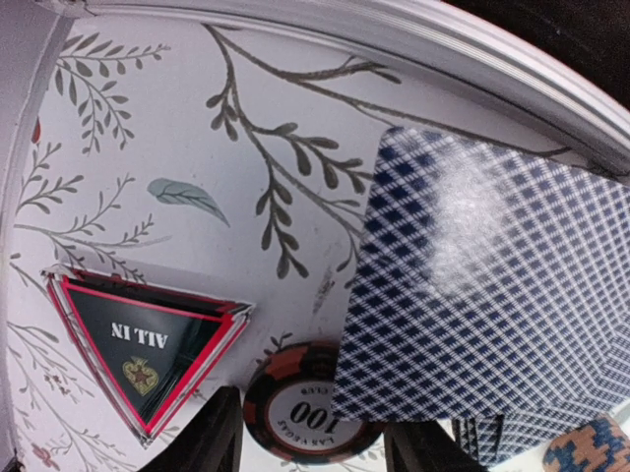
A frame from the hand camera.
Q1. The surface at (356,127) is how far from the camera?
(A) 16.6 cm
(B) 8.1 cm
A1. B

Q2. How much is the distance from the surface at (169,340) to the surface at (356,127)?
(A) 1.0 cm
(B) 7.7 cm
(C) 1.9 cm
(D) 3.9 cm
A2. B

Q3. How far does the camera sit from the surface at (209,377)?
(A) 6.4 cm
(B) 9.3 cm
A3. B

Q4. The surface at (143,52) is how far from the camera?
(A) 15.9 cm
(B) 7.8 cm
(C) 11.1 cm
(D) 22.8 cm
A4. B

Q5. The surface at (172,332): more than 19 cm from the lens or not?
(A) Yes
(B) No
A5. B

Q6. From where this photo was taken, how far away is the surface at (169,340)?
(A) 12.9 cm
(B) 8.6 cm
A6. B

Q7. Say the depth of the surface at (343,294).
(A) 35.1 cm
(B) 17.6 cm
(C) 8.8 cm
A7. C

